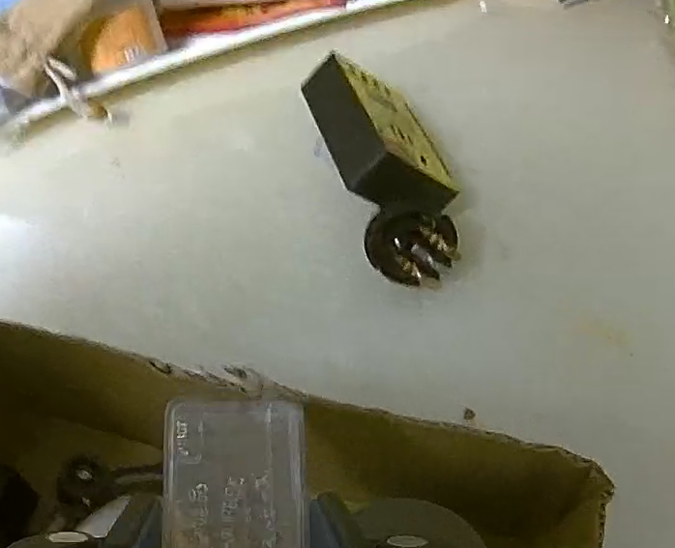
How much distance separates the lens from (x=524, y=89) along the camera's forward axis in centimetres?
42.5

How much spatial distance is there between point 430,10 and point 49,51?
259mm

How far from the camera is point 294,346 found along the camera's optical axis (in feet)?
1.059

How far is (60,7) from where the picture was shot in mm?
398

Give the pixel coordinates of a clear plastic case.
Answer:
[238,535]

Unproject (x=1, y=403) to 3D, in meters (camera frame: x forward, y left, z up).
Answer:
(0.276, 0.139, -0.053)

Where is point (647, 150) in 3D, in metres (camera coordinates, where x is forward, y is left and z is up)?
(0.384, -0.178, 0.072)

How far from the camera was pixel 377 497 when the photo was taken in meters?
0.248

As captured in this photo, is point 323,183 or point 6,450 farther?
point 323,183

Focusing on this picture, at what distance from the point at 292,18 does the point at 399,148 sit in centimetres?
18.0

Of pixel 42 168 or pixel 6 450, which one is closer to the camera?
pixel 6 450

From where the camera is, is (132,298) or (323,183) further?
(323,183)

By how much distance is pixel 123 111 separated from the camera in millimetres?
445

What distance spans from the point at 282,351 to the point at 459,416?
0.275 ft

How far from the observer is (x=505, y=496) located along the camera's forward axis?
8.73 inches

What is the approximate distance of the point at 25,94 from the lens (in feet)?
1.315

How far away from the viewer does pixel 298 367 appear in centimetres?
31.6

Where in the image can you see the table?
(383, 144)

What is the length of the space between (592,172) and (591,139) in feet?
0.093
